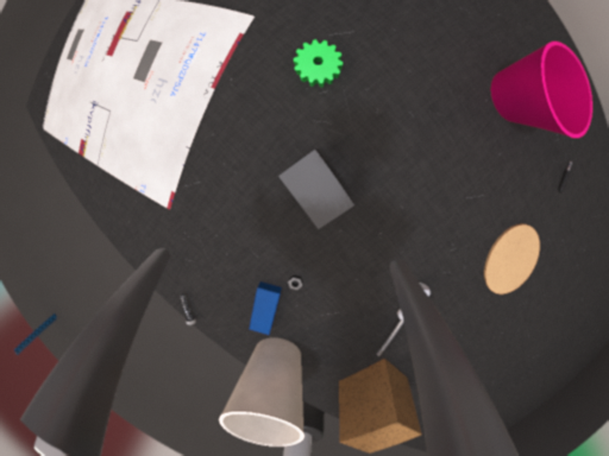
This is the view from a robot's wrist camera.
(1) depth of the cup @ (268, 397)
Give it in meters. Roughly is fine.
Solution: I'd say 0.19 meters.
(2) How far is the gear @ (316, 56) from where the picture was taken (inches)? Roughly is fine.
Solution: The camera is 7 inches from the gear @ (316, 56).
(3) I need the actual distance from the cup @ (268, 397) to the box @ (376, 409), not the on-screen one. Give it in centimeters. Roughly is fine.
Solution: It comes to 13 centimeters.
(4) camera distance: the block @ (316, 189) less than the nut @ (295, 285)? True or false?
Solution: True
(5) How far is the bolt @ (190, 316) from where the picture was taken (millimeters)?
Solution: That's 275 millimeters.
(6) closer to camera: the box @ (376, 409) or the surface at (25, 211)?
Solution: the box @ (376, 409)
